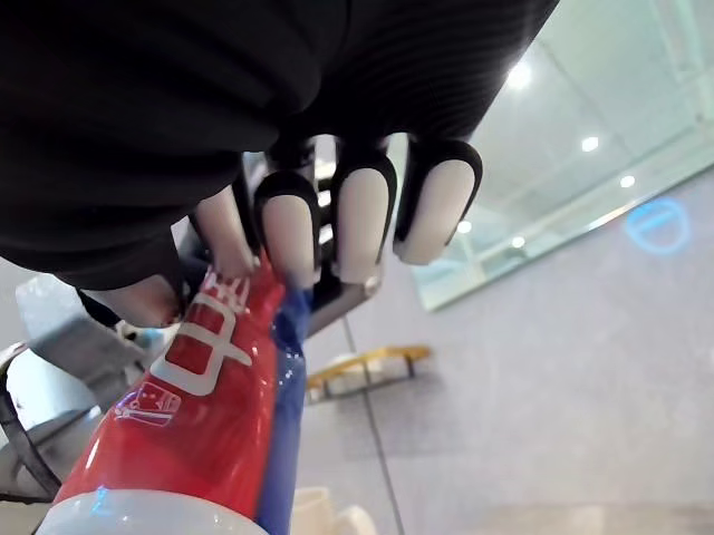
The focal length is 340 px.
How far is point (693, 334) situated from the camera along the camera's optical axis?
0.336 metres

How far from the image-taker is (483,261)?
528mm

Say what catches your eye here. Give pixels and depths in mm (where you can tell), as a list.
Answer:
- yellow shelf [386,354]
- mirror [580,168]
- toothpaste tube [212,412]: 71 mm
- grey wall [536,389]: 451 mm

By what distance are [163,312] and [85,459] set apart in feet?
0.147

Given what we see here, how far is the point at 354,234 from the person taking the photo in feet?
0.302

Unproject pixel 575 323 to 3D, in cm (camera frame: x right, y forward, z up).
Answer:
(28.5, 42.3, -5.8)

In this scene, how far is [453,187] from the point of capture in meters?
0.085

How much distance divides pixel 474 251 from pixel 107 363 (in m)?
0.498

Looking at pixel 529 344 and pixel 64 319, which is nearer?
pixel 64 319

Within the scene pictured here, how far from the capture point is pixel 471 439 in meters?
0.518

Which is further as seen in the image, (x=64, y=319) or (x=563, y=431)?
(x=563, y=431)

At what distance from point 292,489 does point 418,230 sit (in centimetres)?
7.6

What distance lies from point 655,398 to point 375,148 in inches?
17.80

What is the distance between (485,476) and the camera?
0.495 m

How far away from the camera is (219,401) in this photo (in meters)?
0.072

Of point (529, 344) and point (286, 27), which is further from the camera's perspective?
point (529, 344)

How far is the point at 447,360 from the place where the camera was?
0.564 m

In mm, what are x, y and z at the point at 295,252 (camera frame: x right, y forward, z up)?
(-15, 94, 7)
